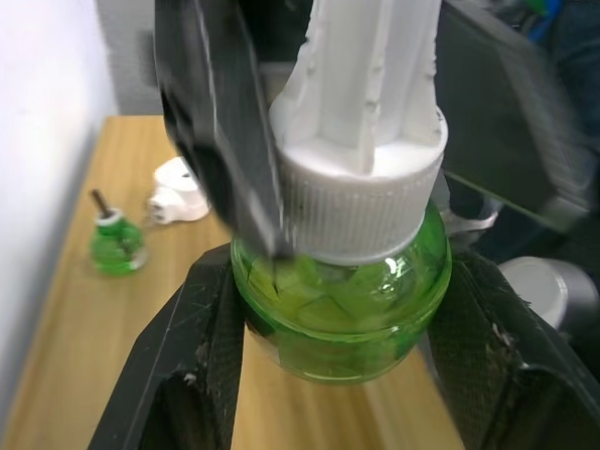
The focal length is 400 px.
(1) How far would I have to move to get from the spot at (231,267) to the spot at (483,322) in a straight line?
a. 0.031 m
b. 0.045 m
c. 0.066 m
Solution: b.
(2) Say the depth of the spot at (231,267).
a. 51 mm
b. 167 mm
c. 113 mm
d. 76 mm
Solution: d.
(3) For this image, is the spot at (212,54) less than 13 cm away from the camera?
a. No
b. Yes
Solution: b.
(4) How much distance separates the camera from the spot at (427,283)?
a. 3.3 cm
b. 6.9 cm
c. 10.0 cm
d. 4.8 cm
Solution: b.
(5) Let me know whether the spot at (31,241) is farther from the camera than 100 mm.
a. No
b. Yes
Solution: b.
